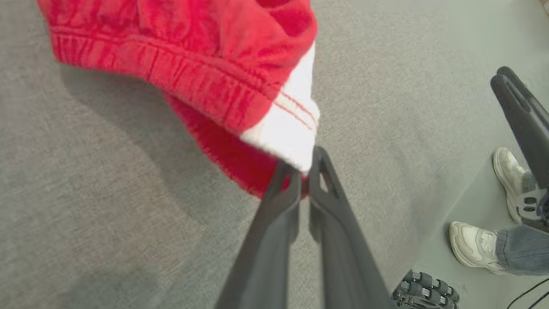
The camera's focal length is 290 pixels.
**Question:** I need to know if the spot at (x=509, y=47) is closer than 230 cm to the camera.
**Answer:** Yep

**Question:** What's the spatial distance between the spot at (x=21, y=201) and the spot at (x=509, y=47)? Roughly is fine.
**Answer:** Roughly 209 cm

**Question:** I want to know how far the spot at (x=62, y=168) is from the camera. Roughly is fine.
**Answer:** Roughly 14 cm

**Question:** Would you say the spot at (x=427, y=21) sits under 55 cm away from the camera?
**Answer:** Yep

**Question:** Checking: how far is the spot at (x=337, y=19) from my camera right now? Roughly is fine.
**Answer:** Roughly 27 cm

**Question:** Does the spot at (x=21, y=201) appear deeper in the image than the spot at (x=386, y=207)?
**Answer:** Nope

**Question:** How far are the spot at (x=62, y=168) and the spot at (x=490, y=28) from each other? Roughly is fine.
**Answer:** Roughly 197 cm

